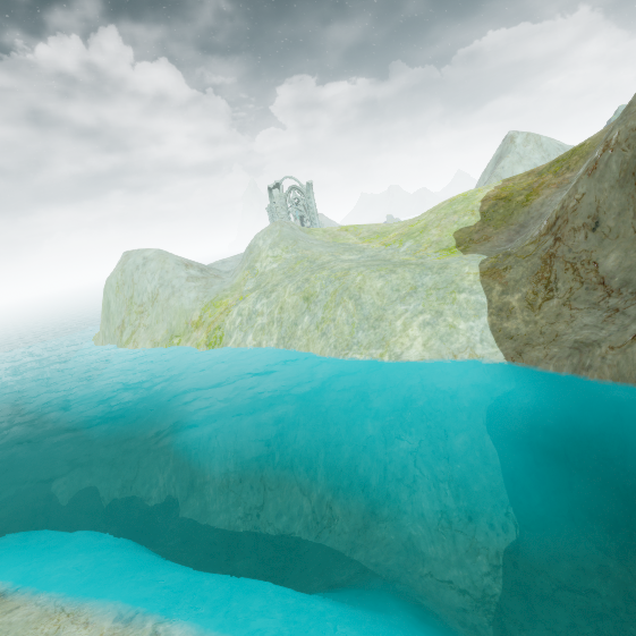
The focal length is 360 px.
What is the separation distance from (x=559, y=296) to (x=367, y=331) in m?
8.57

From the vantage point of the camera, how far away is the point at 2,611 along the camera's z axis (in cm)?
797

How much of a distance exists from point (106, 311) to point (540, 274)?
37.6 m

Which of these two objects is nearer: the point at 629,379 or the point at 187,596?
the point at 187,596

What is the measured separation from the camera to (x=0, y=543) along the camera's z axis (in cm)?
1264

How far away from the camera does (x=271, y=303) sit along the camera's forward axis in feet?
82.9

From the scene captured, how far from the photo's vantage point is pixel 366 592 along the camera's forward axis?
10.7 metres

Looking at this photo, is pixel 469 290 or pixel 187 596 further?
pixel 469 290

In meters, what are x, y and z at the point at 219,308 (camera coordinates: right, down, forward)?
(-7.88, -0.72, 28.67)

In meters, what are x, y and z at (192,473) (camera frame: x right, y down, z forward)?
(-7.04, 8.67, 20.14)

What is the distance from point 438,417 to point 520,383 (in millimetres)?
3350

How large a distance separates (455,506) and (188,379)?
64.0 feet

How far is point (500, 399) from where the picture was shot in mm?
14439

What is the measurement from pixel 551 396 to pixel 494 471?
11.1ft

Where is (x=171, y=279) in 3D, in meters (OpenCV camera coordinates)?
(-13.71, -3.60, 33.58)

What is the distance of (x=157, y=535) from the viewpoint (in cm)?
2060

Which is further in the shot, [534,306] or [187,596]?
[534,306]

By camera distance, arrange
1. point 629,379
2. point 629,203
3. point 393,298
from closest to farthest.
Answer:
point 629,379 → point 629,203 → point 393,298

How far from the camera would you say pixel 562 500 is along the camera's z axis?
12074mm

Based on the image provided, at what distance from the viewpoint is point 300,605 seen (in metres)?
7.70

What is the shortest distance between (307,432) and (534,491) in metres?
9.24

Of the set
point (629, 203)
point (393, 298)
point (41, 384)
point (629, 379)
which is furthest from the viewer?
point (41, 384)

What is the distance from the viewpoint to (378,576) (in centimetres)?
1198
